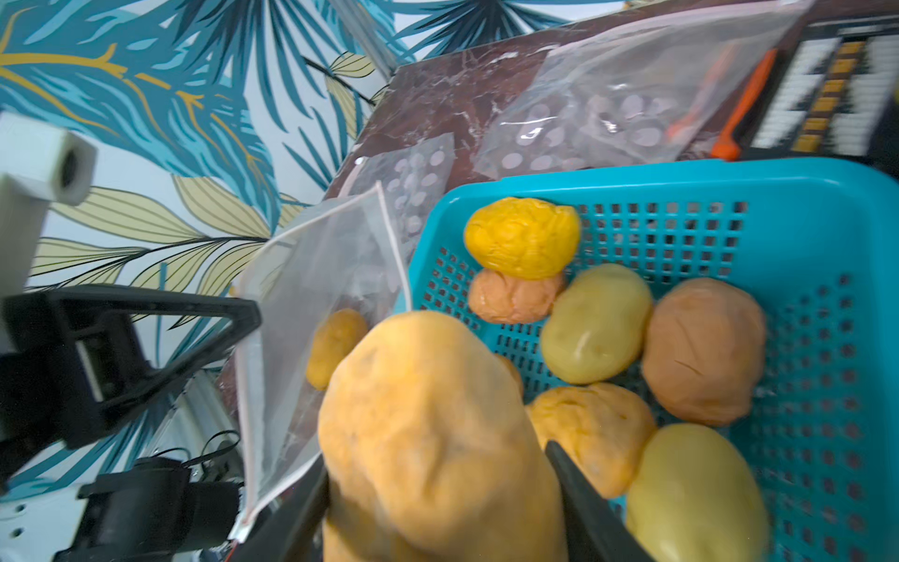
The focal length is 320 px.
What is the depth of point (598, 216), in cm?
23.1
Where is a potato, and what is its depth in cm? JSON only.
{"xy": [428, 413], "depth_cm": 7.1}
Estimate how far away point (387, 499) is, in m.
0.066
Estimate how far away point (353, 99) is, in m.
0.725
